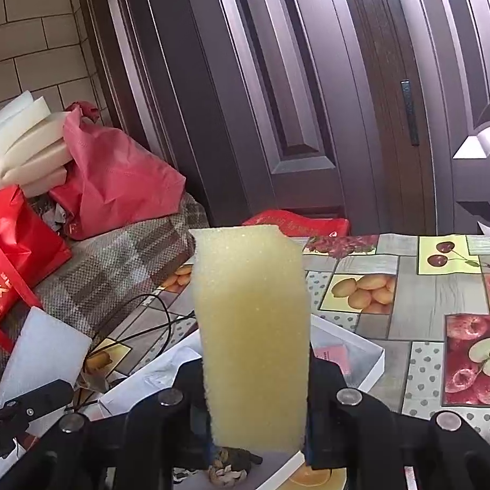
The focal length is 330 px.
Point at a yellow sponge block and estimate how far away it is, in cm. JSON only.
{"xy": [252, 340], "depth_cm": 7.3}
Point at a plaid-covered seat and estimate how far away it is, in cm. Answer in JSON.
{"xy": [113, 271], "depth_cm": 71.1}
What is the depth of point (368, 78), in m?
0.616
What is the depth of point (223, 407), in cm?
7.5
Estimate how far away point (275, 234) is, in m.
0.083
